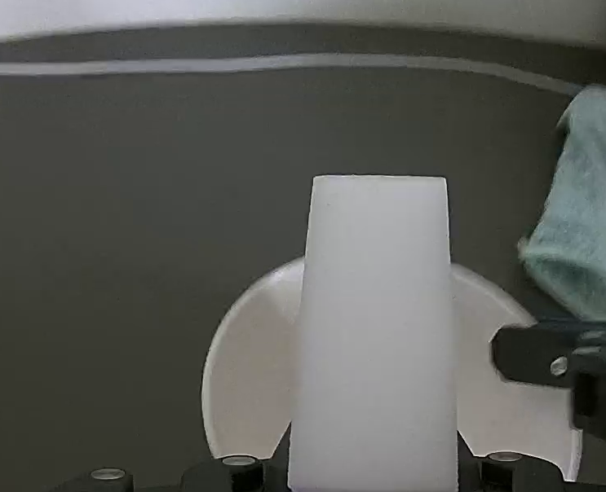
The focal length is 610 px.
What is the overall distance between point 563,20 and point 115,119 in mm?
402

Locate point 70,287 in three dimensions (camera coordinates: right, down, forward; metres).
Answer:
(-0.101, 0.017, 0.249)

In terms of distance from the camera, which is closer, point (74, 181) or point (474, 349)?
point (474, 349)

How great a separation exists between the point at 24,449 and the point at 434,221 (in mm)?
169

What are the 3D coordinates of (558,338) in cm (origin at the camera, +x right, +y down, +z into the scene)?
(7.5, 2.7, 16.7)

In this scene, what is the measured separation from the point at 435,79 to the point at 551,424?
11.47 inches

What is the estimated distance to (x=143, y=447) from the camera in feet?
0.667

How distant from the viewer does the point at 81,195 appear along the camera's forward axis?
289 mm

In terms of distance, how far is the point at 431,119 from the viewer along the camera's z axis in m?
0.374

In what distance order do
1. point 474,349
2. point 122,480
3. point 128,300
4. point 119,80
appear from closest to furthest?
point 122,480 → point 474,349 → point 128,300 → point 119,80

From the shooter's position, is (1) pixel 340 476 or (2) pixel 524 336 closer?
(1) pixel 340 476

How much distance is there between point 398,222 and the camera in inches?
4.67

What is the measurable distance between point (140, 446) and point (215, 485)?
0.414ft

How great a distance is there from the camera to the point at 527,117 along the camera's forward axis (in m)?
0.395

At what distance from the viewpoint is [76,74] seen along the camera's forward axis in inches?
14.46

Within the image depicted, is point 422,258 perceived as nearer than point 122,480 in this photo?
No

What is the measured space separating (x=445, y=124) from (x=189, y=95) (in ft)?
0.528

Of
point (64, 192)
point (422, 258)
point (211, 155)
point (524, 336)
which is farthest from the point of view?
point (211, 155)

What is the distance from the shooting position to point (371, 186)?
12.4 cm

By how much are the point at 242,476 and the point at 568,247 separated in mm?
227

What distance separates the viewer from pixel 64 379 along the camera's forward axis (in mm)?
218

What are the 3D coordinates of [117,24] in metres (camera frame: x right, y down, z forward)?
(-0.142, -0.166, 0.421)

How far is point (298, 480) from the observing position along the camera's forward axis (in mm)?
96
